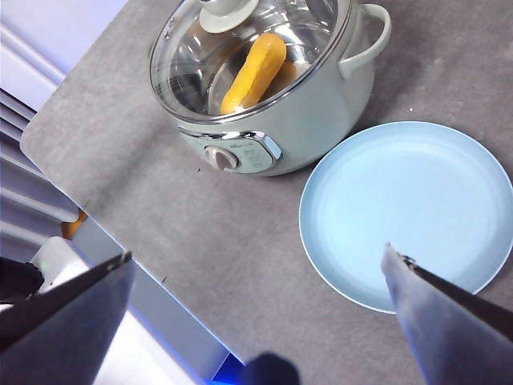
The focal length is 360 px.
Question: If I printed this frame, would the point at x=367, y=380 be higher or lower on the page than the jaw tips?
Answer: In the frame, the point at x=367, y=380 appears lower than the jaw tips.

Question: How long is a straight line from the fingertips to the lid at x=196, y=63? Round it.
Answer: Looks like 39 centimeters.

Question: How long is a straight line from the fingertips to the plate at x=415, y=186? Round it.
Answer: Looks like 29 centimeters.

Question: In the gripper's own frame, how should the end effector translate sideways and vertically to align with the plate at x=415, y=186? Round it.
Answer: Go 16 centimeters to the right and 6 centimeters down.

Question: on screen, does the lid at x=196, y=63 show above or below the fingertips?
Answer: In the image, the lid at x=196, y=63 is above the fingertips.

